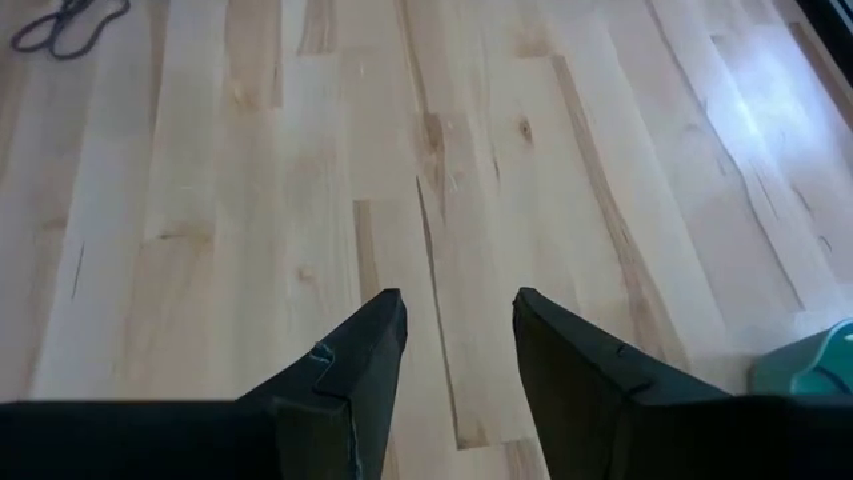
vertical offset, wrist-cam image, gripper line to the teal basket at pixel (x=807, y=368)
=> Down 3.0 inches.
Looking down the gripper's axis, how far ahead of the tips is the teal basket?
=> 3.0 inches.
Determine the left-right offset of the teal basket from the fingertips.
=> Right 6.8 inches.
